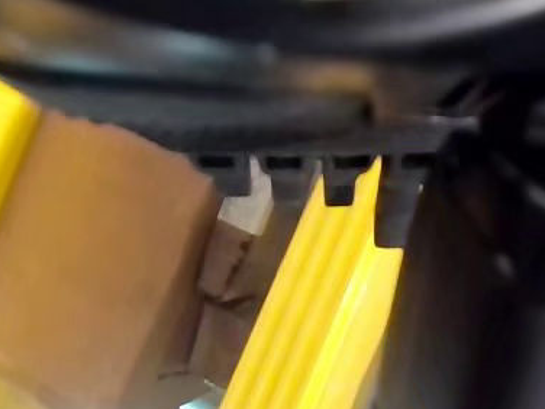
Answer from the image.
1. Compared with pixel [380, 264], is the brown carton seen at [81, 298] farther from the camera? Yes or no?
Yes.
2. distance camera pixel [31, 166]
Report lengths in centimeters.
64.0 centimeters.
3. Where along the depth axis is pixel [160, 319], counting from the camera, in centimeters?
52.4 centimeters.
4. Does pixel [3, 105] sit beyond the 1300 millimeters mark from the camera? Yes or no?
No.
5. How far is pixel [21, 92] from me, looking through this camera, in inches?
2.6 inches.
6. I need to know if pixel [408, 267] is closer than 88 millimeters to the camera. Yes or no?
Yes.
